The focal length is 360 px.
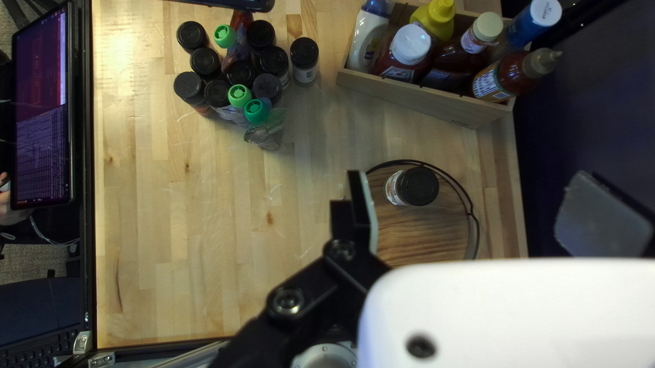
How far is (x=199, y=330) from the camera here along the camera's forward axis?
0.618 meters

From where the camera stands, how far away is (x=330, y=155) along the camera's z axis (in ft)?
2.132

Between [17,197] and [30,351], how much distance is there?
1.148ft

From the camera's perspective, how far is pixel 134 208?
63.1cm

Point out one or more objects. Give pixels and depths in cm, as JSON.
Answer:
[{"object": "condiment box", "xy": [423, 102], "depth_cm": 61.1}, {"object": "round rack", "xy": [423, 235], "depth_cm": 62.0}]

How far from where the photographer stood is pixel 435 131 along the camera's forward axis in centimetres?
66.0

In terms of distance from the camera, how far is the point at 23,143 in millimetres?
688

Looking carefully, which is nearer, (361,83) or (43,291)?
(361,83)

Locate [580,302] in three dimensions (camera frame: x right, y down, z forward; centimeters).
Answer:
(5.1, 2.4, 7.1)

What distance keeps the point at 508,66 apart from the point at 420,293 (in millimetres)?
480

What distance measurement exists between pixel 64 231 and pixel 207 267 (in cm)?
59.5

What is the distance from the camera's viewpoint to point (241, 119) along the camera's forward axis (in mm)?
569

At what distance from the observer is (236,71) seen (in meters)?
0.547

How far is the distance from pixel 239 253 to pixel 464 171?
16.91 inches

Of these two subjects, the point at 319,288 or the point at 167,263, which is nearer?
the point at 319,288

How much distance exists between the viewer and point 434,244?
0.620m

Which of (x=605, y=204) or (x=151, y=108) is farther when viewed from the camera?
(x=151, y=108)

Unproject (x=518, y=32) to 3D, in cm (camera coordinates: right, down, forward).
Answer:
(27.0, -20.1, 49.3)
